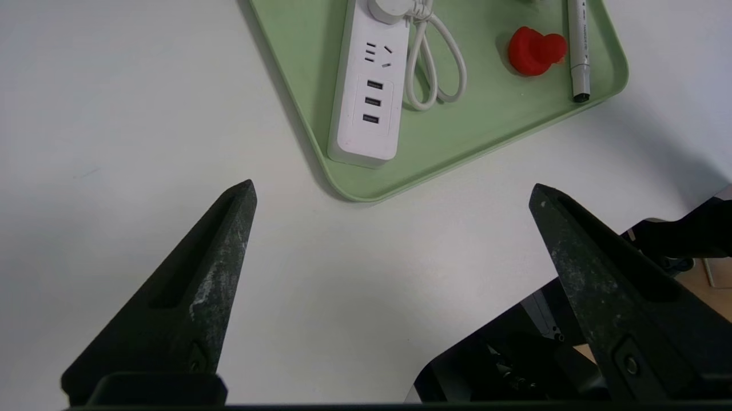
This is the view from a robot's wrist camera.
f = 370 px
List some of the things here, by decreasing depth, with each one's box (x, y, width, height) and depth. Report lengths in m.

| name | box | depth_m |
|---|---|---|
| white marker pen | [567, 0, 23, 103] | 0.383 |
| green tray | [251, 0, 377, 202] | 0.358 |
| red plastic object | [508, 26, 59, 50] | 0.352 |
| white power strip | [328, 0, 81, 168] | 0.275 |

